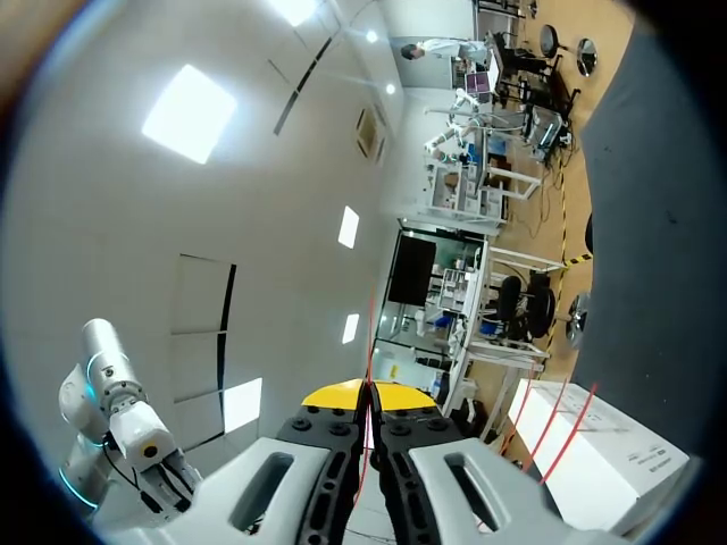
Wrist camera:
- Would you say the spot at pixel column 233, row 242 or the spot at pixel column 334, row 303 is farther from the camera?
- The spot at pixel column 334, row 303.
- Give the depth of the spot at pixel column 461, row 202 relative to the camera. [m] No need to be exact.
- 4.1 meters.
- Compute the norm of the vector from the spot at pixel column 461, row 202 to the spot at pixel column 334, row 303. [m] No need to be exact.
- 2.9 meters.
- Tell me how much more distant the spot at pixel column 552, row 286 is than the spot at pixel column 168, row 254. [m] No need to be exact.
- 0.5 meters.
